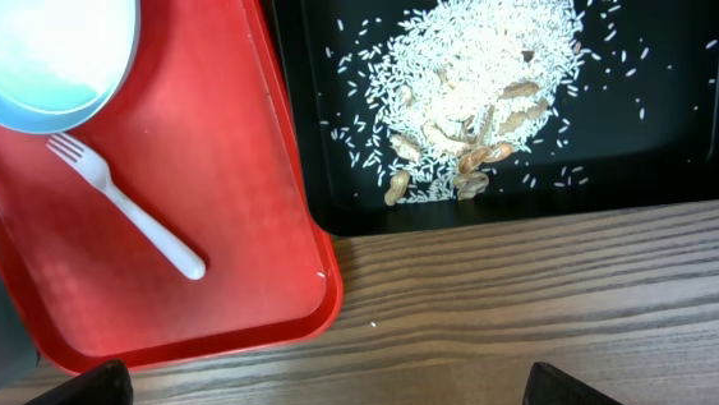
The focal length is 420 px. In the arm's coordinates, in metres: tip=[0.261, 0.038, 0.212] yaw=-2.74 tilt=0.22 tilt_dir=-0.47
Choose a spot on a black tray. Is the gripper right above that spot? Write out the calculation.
Black tray: at (658, 160)
Going straight down, the gripper lands at: (370, 200)
Error right in the picture ~ 0.185 m
Error up in the picture ~ 0.033 m
Picture right, in the arm's axes = (cos(yaw), sin(yaw)) = (cos(-2.74), sin(-2.74)) = (-0.920, -0.391)
Picture up, in the arm's axes = (-sin(yaw), cos(yaw)) = (0.391, -0.920)
Move = error right * picture right + error up * picture up = 0.185 * (-0.920, -0.391) + 0.033 * (0.391, -0.920) = (-0.157, -0.103) m
Goal = tip + move = (0.261, 0.038) + (-0.157, -0.103) = (0.104, -0.065) m
Length of the move = sqrt((-0.157)**2 + (-0.103)**2) = 0.188 m
Lined up (within 0.02 m)? 0.188 >= 0.02, so no
